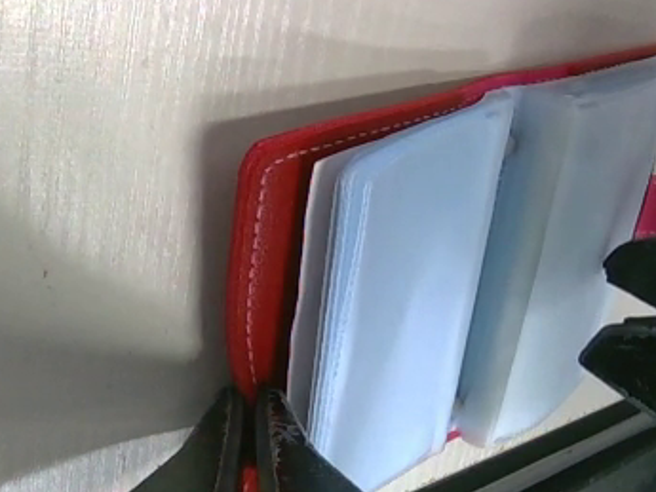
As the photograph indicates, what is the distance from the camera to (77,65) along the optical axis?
0.333ft

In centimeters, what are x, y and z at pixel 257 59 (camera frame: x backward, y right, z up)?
(-12.3, -1.2, 3.0)

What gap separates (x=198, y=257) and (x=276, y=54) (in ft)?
0.120

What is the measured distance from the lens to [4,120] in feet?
0.318

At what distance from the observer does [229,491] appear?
3.52 inches

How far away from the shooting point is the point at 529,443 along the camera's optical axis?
27.1 centimetres

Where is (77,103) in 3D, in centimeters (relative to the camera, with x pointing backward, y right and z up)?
(-10.3, -3.5, 2.0)

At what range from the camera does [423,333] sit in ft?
0.547

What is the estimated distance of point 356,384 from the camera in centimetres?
15.3

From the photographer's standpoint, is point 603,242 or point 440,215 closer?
point 440,215

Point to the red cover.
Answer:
(267,228)

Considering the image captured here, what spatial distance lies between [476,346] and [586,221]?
0.136 ft

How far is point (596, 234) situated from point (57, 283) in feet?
0.466

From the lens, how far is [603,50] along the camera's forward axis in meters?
0.196

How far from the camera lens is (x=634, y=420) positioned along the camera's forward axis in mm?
347

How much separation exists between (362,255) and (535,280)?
6.0 cm

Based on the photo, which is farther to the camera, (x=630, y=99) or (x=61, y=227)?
(x=630, y=99)

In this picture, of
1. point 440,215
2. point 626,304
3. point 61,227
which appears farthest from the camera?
point 626,304
